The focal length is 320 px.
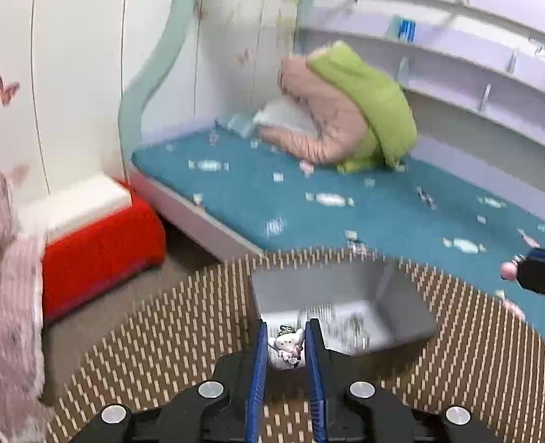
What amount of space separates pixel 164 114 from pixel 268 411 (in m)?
1.46

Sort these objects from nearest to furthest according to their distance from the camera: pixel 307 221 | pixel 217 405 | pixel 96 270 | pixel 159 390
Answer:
pixel 217 405, pixel 159 390, pixel 307 221, pixel 96 270

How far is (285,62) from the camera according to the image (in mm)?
1390

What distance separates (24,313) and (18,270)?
0.15 metres

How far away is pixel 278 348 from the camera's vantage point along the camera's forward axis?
0.387 ft

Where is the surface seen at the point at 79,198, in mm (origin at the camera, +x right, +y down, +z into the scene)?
(-768, -108, 1086)

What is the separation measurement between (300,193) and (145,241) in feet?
2.13

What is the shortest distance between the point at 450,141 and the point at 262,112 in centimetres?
98.8

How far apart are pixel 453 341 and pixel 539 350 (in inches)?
5.46

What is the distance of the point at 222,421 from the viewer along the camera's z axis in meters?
0.06

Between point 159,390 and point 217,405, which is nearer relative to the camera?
point 217,405

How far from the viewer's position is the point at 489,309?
1.064 ft

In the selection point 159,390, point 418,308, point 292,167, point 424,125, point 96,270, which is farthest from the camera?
point 424,125

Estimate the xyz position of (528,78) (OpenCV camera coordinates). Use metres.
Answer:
(1.198, -0.725, 1.018)

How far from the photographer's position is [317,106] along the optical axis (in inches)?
51.00

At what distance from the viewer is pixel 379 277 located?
0.30 m

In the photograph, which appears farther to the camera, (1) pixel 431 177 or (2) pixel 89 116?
(1) pixel 431 177

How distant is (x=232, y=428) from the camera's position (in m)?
0.06

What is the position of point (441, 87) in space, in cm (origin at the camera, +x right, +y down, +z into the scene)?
(84.9, -70.7, 134.4)

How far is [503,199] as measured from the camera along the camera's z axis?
1.32 metres

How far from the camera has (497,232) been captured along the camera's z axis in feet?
3.40

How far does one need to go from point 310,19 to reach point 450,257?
165.2 cm
